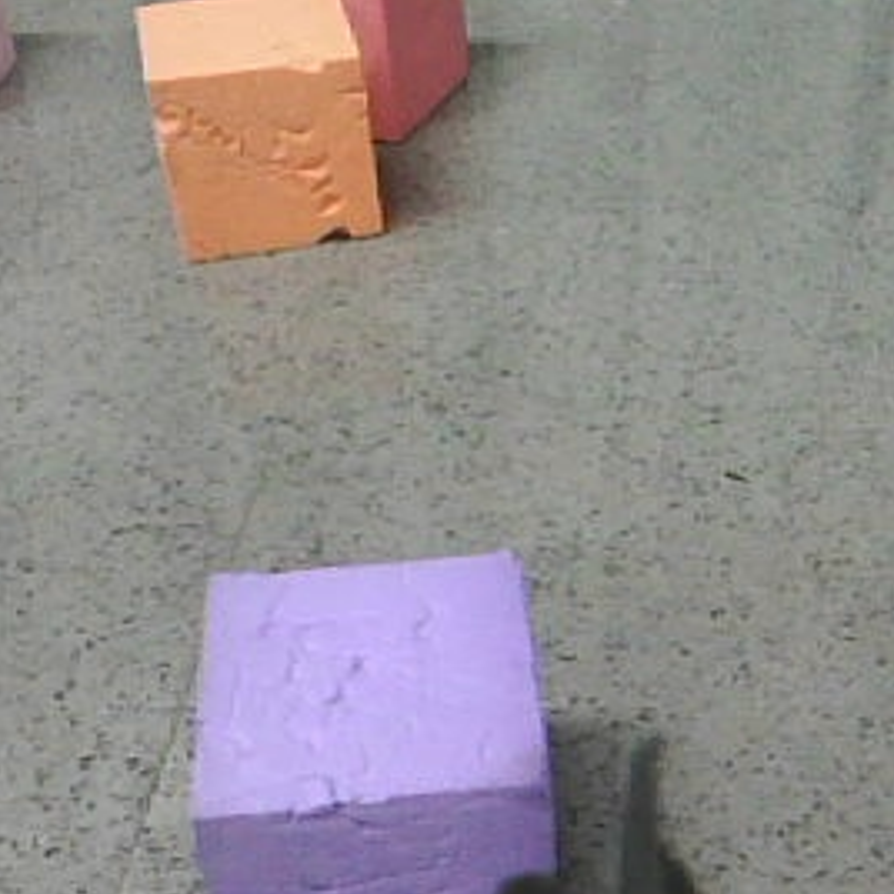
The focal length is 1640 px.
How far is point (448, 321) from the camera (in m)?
0.484
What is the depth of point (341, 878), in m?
0.274
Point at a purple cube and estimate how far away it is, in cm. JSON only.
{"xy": [371, 792], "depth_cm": 26.5}
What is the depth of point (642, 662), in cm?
37.0
